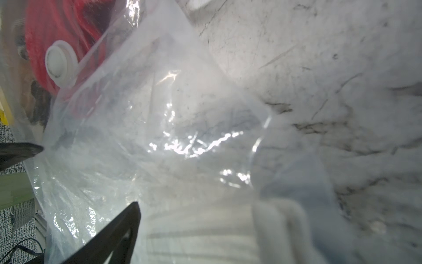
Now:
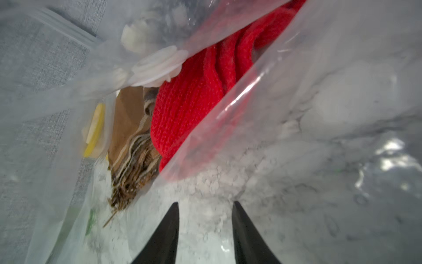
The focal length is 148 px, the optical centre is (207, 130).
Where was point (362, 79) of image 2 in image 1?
out of view
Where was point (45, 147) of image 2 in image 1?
out of view
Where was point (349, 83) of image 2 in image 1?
out of view
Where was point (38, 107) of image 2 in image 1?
out of view
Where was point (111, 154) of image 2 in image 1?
[19, 103]
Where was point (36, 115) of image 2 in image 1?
out of view
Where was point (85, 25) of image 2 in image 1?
out of view
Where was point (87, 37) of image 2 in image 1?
out of view
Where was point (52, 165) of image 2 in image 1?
out of view
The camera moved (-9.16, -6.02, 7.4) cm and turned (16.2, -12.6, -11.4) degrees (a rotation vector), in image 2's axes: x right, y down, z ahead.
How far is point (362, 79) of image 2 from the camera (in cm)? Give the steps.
In image 1: out of view, so can't triangulate
Estimated depth ≈ 10.3 cm
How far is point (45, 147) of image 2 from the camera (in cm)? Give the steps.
In image 1: out of view, so can't triangulate
Estimated depth ≈ 52.4 cm
